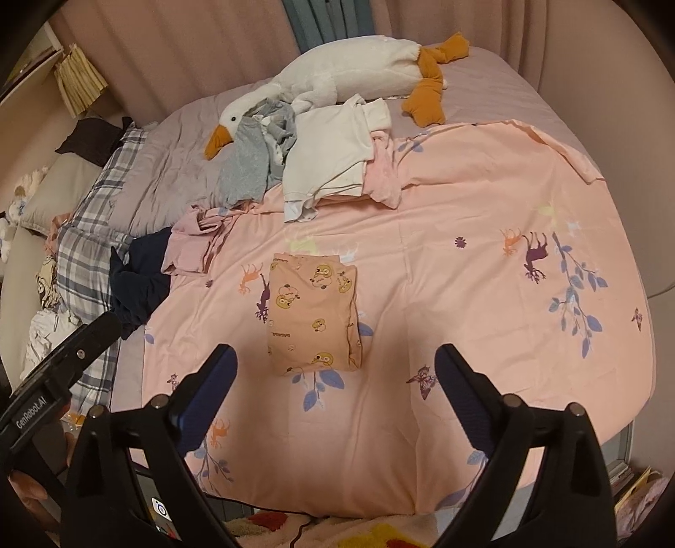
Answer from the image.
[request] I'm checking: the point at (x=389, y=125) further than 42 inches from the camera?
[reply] no
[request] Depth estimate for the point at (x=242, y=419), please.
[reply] about 19.0 inches
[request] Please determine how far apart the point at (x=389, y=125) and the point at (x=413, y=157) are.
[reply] about 4.7 inches
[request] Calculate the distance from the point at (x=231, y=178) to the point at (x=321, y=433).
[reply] about 27.1 inches
